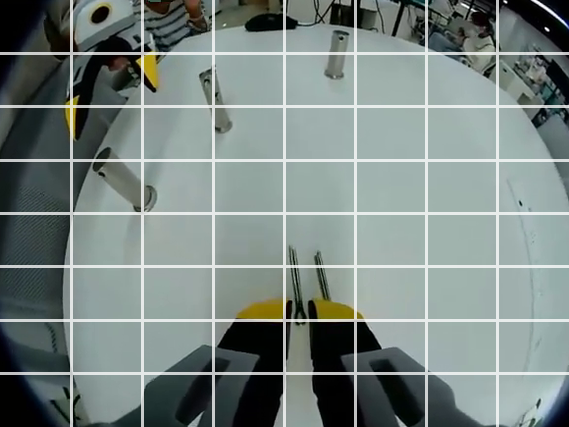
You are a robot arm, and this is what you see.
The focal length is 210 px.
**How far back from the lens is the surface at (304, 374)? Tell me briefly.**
10.3 cm, roughly.

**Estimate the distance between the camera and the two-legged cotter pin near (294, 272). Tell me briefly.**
Roughly 13.1 cm.

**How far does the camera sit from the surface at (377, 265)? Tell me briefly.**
13.1 cm.

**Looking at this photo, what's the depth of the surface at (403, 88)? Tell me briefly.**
Roughly 21.7 cm.

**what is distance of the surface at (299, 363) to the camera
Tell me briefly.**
It's 10.7 cm away.

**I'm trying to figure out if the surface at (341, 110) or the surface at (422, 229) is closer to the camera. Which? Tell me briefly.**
It's the surface at (422, 229).

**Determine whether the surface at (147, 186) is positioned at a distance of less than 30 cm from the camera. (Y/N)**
Y.

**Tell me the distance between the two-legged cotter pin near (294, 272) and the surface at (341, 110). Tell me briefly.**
About 16.5 cm, straight-line.

